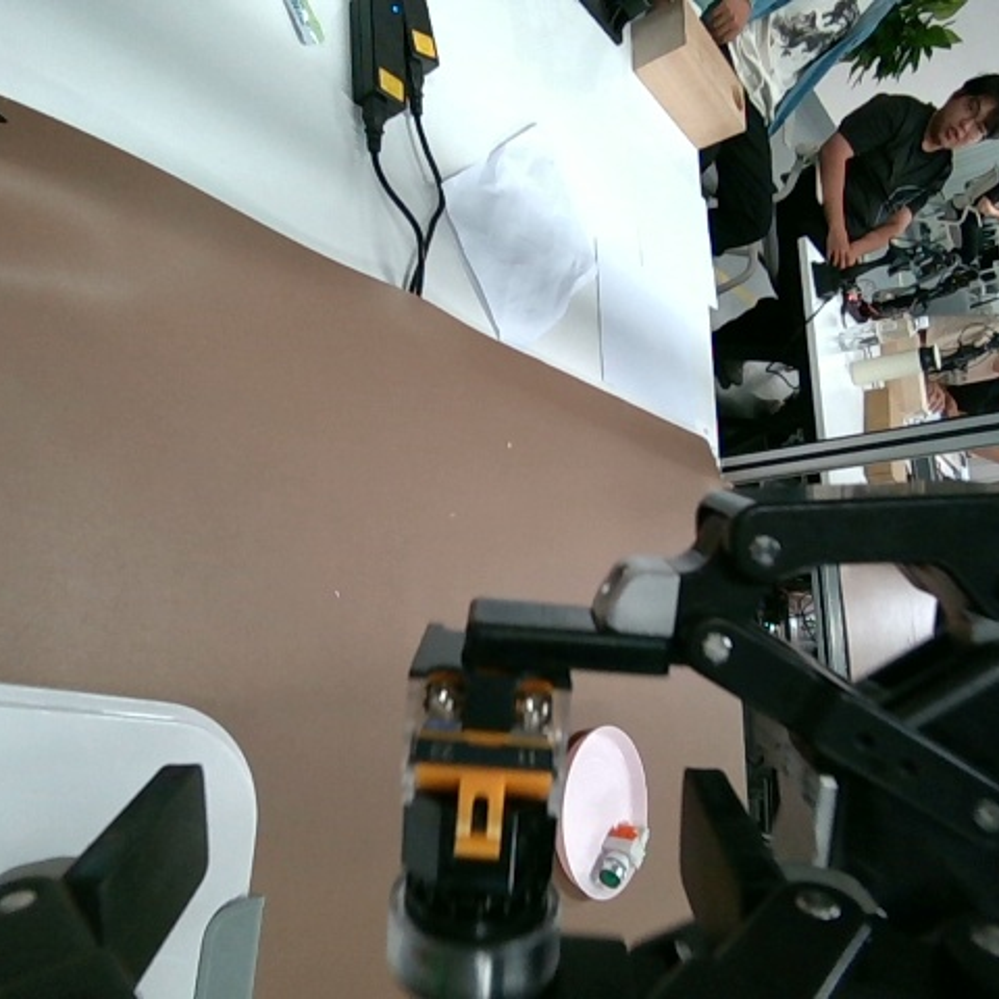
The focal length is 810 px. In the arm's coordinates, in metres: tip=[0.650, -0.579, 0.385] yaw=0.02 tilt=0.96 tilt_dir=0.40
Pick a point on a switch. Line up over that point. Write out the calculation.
Switch: pixel (477, 802)
Spot straight below the gripper: (442, 813)
Offset right in the image ≈ -0.009 m (as if seen from straight overhead; perspective puts the point's pixel right of the landing spot)
Offset up in the image ≈ 0.004 m
Image right, in the arm's axes = (cos(yaw), sin(yaw)) = (cos(0.02), sin(0.02)) = (1.000, 0.020)
Image up, in the arm's axes = (-sin(yaw), cos(yaw)) = (-0.020, 1.000)
Move = offset right × image right + offset up × image up = -0.009 × (1.000, 0.020) + 0.004 × (-0.020, 1.000) = (-0.009, 0.004) m
New position = tip + move = (0.650, -0.579) + (-0.009, 0.004) = (0.641, -0.575) m
Length of the move = √((-0.009)² + 0.004²) = 0.010 m
Already lined up (within 0.02 m)? 0.010 < 0.02, so yes
